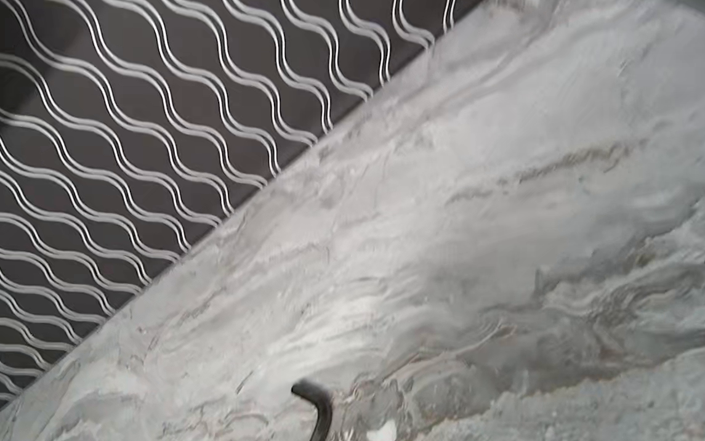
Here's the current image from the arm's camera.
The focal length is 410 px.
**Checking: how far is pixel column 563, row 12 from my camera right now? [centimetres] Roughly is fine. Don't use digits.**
thirty-six centimetres

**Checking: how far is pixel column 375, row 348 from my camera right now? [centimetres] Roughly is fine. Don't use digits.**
twenty-nine centimetres

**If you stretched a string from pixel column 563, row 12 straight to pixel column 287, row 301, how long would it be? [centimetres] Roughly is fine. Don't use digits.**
thirty-two centimetres

